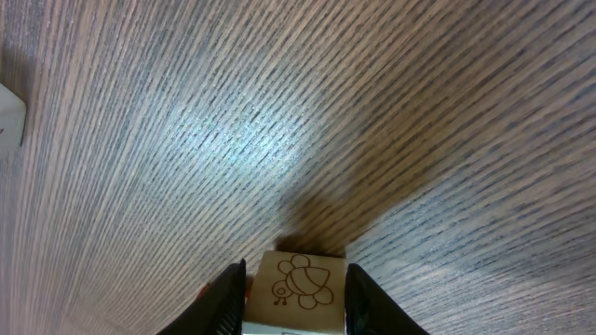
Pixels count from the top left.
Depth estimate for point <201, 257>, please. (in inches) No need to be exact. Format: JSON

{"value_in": 5}

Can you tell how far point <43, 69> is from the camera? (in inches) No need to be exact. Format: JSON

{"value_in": 4}

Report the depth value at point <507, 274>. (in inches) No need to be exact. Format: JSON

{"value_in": 4}

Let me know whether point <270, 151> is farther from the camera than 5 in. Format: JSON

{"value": false}

